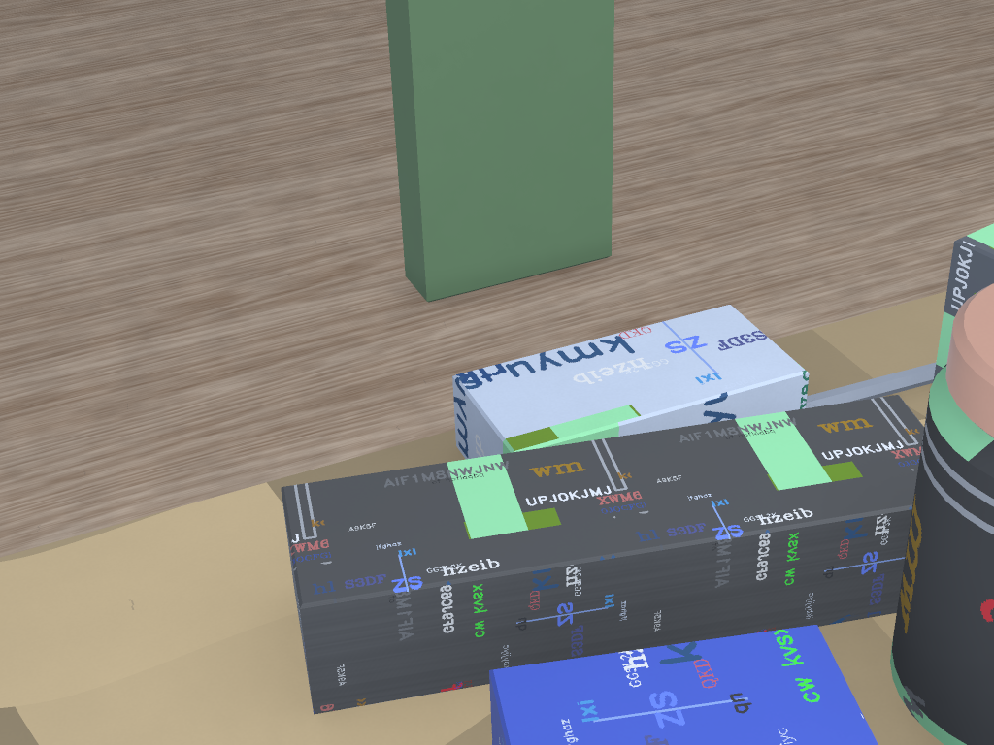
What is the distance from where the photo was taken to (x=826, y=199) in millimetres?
2091

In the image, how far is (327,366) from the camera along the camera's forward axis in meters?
1.77

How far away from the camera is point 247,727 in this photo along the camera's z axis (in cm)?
36.6

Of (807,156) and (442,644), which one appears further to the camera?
(807,156)

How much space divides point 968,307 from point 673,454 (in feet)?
0.32

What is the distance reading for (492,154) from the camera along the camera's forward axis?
1815 mm

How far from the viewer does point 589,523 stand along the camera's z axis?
1.221 ft

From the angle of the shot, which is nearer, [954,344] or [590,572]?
[954,344]

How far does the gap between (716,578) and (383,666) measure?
8.4 centimetres

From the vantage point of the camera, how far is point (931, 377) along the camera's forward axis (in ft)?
1.57

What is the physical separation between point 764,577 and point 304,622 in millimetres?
114

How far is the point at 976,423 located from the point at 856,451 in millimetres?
85

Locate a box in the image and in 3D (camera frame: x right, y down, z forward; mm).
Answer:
[627,385], at (38, 4, 439)

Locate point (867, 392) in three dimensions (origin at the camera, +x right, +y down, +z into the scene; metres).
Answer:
(0.115, 0.006, 0.473)

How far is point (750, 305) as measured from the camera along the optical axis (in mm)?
1857

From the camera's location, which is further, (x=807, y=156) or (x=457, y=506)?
(x=807, y=156)

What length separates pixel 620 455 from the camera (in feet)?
1.30

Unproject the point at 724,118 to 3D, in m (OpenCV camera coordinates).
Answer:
(0.350, -0.390, 2.332)
